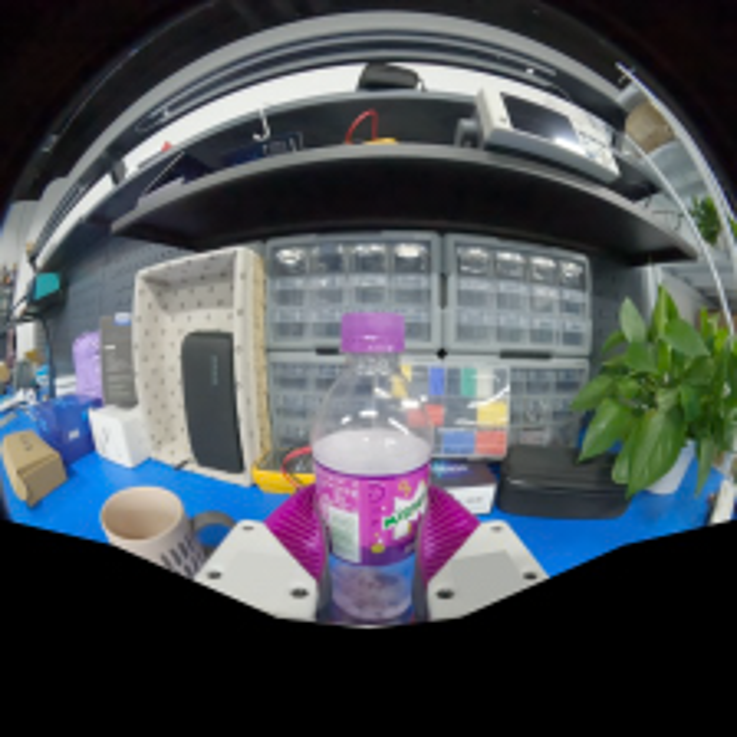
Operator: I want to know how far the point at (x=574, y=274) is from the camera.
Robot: That's 15.1 in.
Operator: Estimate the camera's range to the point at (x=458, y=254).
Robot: The camera is 15.7 in from the point at (x=458, y=254).
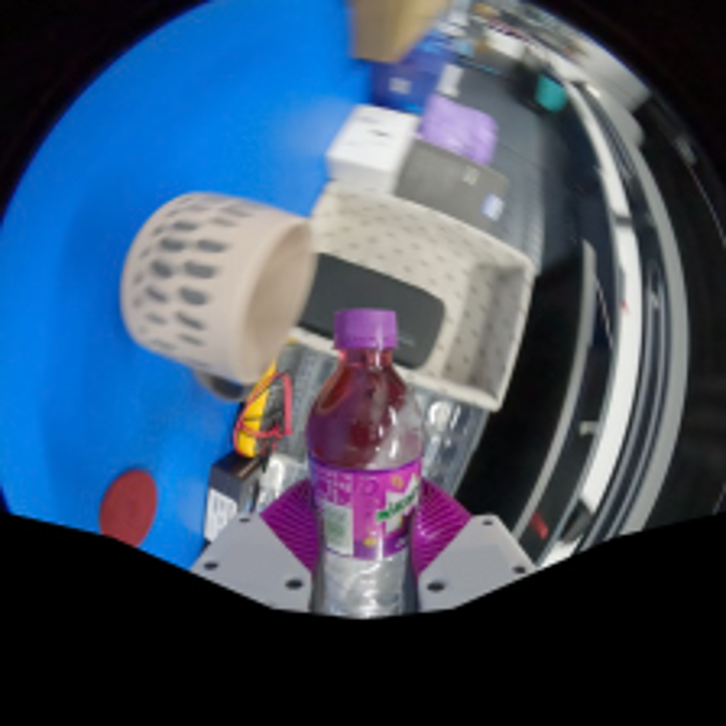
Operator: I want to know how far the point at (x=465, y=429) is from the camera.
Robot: That's 18.1 in.
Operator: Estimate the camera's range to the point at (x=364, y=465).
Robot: The camera is 4.1 in from the point at (x=364, y=465).
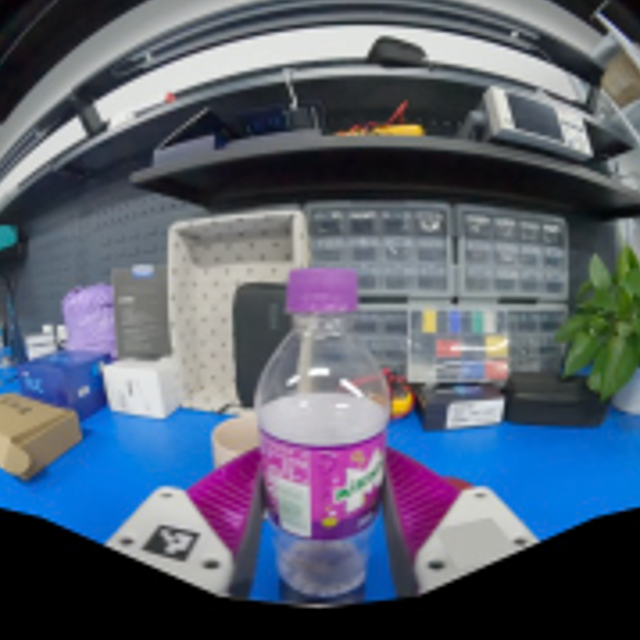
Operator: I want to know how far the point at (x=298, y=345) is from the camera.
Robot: That's 4.7 in.
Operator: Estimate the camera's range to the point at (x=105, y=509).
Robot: The camera is 9.2 in from the point at (x=105, y=509).
